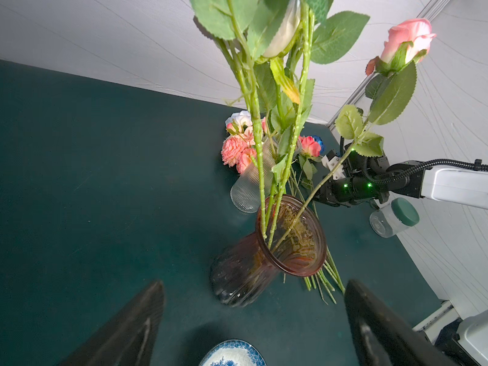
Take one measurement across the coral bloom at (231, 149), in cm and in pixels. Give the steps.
Physical span ≈ 7.5 cm
Edges: (223, 163), (240, 136)
Apparent span = √((240 − 223)² + (163 − 136)²) = 32 px
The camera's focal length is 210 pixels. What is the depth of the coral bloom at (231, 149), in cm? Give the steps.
Depth = focal length × physical span / apparent span = 210 × 7.5 / 32 = 49.2 cm
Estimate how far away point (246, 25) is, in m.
0.106
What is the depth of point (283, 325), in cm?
38.6
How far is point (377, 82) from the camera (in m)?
0.272
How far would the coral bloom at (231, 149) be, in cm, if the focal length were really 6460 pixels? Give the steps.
Depth = focal length × physical span / apparent span = 6460 × 7.5 / 32 = 1514.1 cm
